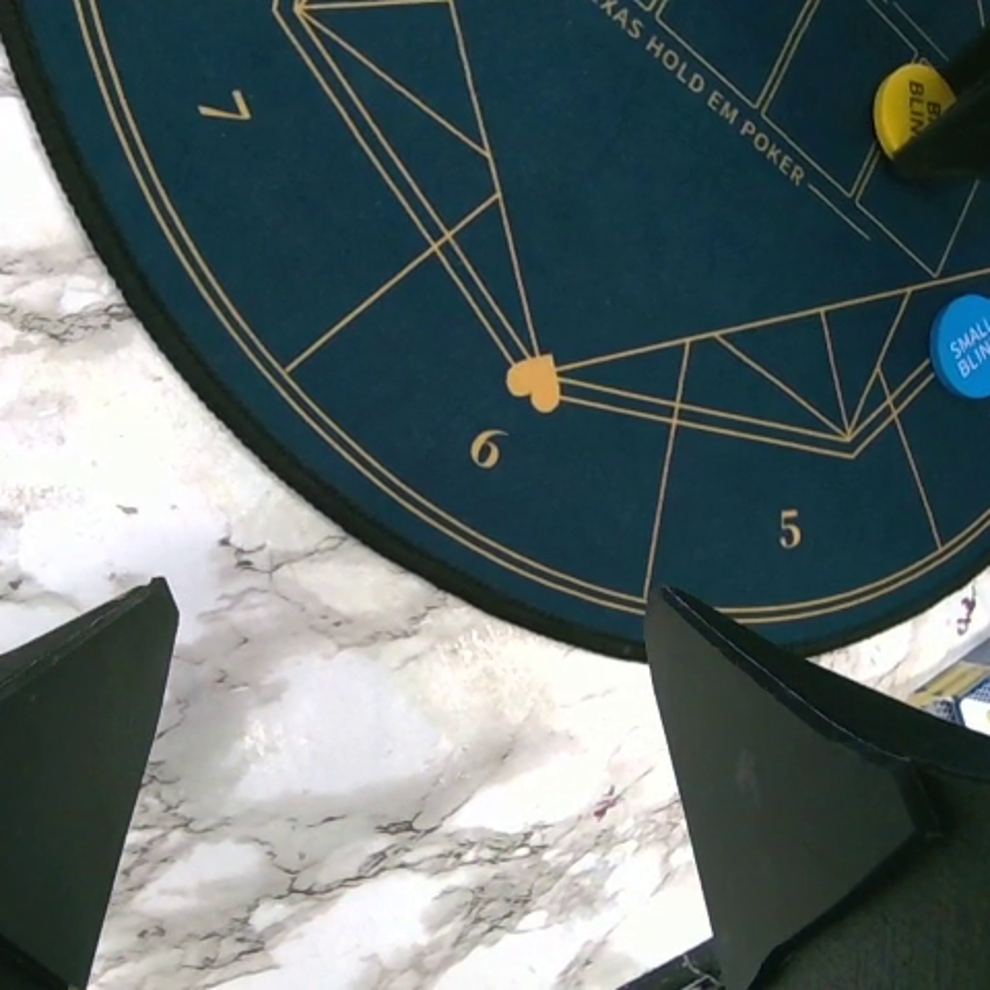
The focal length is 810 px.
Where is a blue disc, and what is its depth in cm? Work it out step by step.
Position in the image: (970, 331)
Endpoints: (971, 295), (971, 397)
Size in the image = 397 - 295 = 102 px
True size ≈ 4.9 cm
Depth = focal length · true size / size in the image = 810 · 4.9 / 102 = 38.9 cm
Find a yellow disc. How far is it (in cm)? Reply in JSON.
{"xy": [916, 93], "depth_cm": 37.3}
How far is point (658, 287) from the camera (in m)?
0.34
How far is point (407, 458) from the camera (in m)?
0.30
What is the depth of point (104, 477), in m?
0.27
